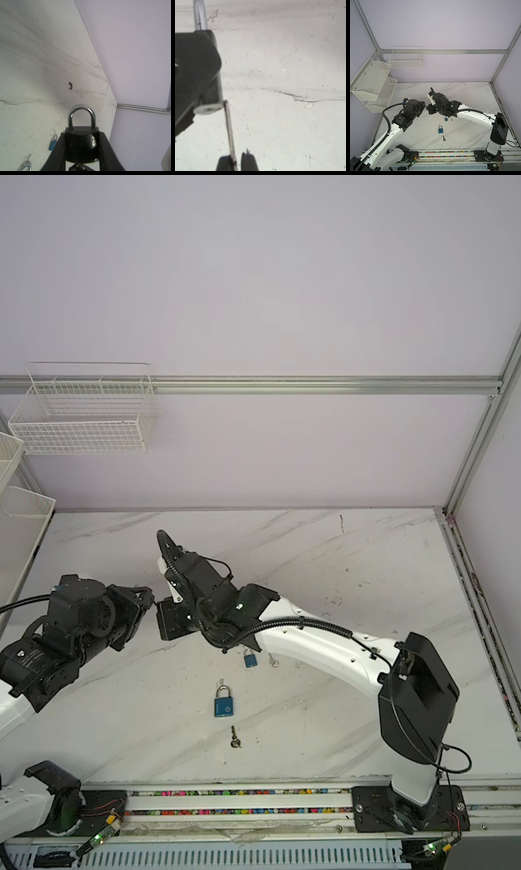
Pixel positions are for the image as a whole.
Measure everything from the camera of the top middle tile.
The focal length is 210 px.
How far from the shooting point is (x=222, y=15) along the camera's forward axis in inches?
14.31

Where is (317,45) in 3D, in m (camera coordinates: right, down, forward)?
(0.078, -0.054, 0.300)

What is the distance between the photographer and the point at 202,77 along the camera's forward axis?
7.3cm

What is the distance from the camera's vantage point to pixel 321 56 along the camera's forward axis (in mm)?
297

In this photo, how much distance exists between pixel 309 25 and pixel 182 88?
0.270 m

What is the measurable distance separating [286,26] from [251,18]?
0.062 meters

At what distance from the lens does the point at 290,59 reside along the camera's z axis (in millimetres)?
311

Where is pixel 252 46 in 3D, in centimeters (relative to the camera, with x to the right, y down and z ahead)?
(-1.4, -6.0, 33.5)

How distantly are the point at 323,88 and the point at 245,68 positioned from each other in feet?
0.380

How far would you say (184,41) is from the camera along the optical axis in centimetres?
7.3

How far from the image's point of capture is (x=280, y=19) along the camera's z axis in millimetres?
324

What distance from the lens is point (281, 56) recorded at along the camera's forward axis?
0.316 m

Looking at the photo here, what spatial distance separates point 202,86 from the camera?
0.072m

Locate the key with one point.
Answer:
(229, 130)
